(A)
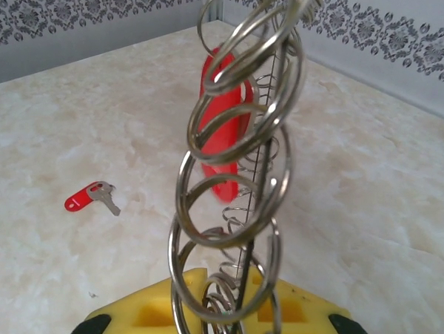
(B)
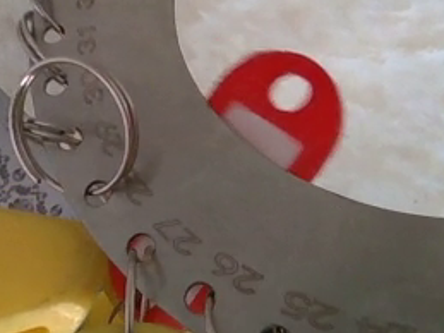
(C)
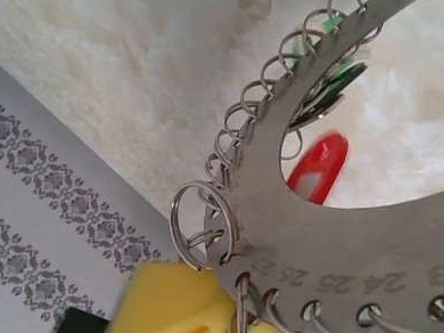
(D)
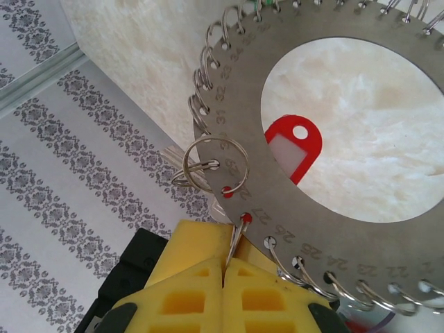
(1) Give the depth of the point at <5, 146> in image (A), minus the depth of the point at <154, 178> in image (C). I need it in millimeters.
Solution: -241 mm.
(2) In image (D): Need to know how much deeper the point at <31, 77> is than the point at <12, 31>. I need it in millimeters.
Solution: 119 mm.
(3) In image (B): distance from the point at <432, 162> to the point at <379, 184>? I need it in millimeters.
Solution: 49 mm.
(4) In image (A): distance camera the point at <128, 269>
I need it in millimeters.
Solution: 266 mm.
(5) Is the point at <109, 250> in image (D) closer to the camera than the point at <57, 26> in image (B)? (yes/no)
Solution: No.
